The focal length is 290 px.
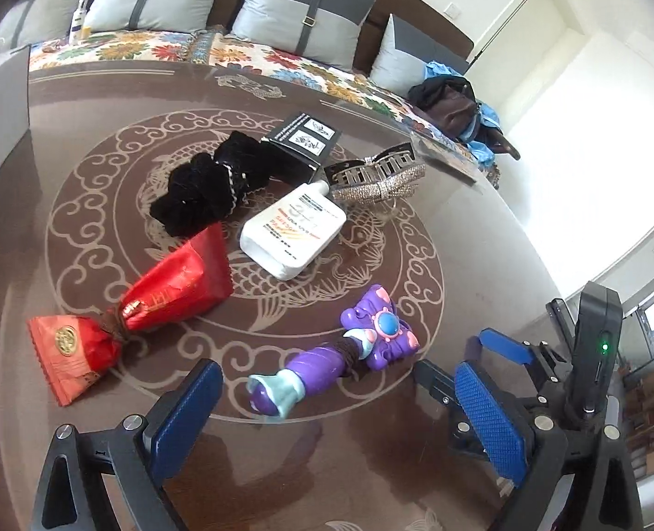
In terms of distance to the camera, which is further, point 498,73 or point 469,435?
point 498,73

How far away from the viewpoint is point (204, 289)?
13.6cm

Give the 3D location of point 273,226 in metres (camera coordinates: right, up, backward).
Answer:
(-0.036, 0.027, -0.192)

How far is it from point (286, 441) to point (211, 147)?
250mm

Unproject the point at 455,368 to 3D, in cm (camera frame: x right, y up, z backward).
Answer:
(10.9, -8.6, -21.2)

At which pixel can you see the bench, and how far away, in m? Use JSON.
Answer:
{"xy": [391, 491], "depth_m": 0.129}

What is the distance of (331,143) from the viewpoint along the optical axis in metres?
0.275

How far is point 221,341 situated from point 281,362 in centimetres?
3.7

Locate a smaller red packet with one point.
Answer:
(74,352)

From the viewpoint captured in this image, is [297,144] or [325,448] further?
[297,144]

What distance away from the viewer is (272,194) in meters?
0.236

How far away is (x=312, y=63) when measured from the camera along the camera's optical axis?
94.6 cm

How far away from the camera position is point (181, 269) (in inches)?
5.13

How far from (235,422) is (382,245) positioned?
0.197m

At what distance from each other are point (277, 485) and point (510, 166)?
8.738 ft

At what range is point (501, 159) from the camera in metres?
2.060

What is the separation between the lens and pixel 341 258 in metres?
0.228

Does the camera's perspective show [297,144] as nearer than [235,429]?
No

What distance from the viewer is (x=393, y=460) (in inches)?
5.62
